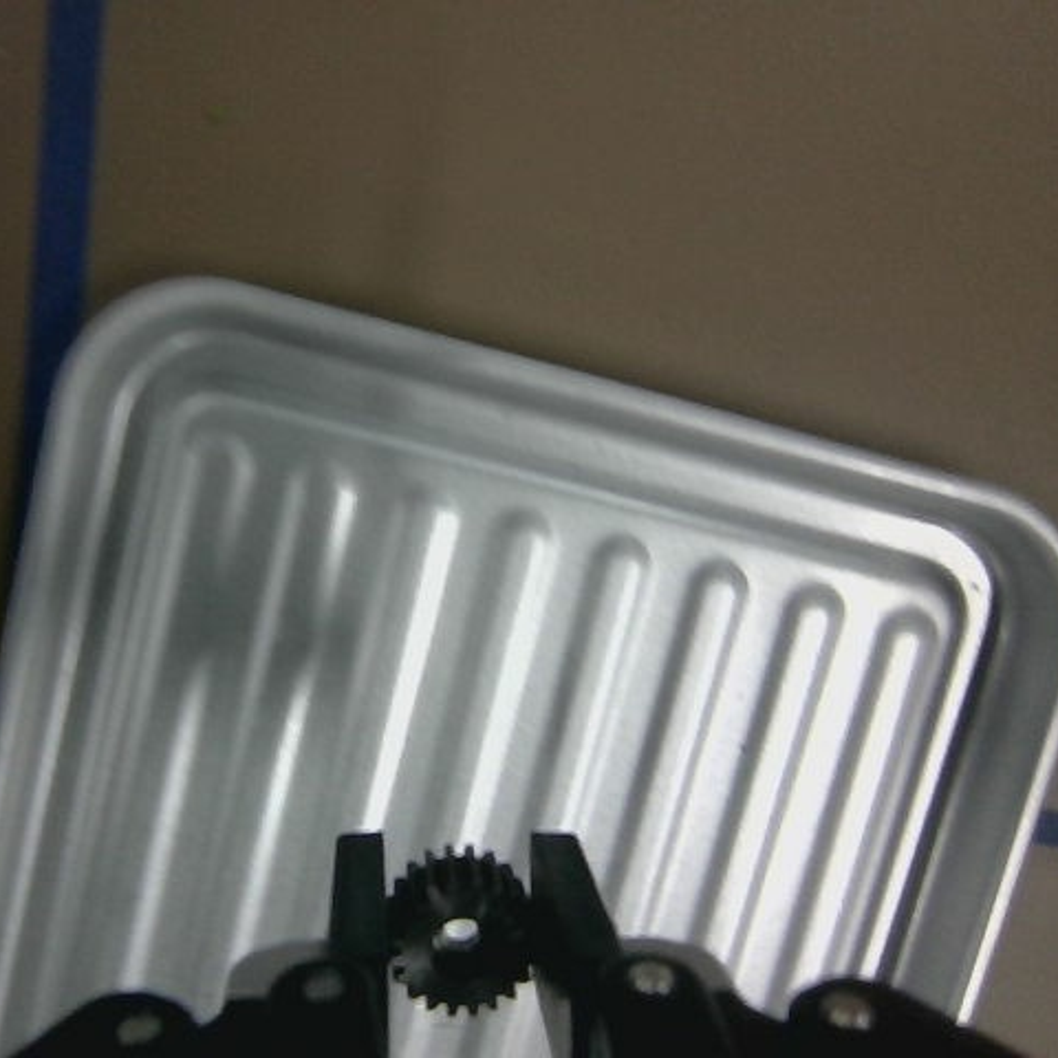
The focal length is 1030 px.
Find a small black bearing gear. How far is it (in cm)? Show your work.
Pixel: (457, 909)
Edge pixels: (458, 854), (458, 1008)
Apparent size = 1008 - 854 = 154 px
Physical size ≈ 2.1 cm
Depth = focal length · physical size / apparent size = 1030 · 2.1 / 154 = 14.0 cm
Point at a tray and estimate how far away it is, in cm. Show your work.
Pixel: (364, 574)
Edge pixels: (4, 654), (1024, 847)
Apparent size = √((1024 - 4)² + (847 - 654)²) = 1038 px
Physical size ≈ 20.0 cm
Depth = focal length · physical size / apparent size = 1030 · 20.0 / 1038 = 19.8 cm
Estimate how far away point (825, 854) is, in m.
0.21
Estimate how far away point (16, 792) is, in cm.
19.4
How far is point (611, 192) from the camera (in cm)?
19.3
